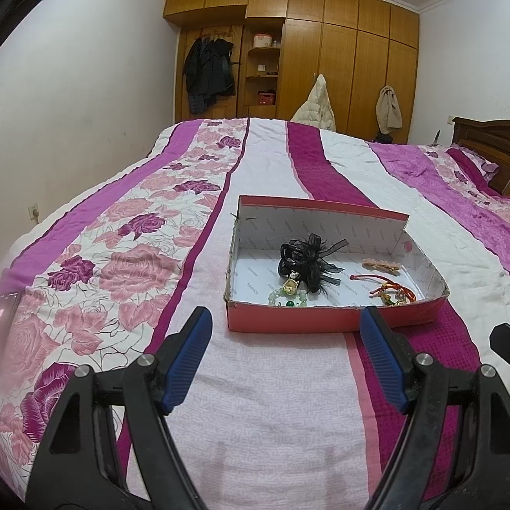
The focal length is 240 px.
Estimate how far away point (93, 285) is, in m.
0.258
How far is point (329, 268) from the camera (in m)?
0.346
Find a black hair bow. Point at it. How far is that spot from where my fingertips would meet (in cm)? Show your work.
Where the fingertips would meet: at (283, 312), depth ≈ 13.1 cm
Black hair bow: at (301, 257), depth ≈ 30.7 cm
Ahead = object depth - fingertip depth = 30.7 - 13.1 = 17.6 cm
Right of the fingertips ≈ 2.4 cm
Down from the fingertips ≈ -2.5 cm
Distance = √(ahead² + right² + down²) = √(17.6² + 2.4² + (-2.5)²) = 17.9 cm
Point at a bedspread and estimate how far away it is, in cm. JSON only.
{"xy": [282, 420], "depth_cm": 16.4}
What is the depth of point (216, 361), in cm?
20.6
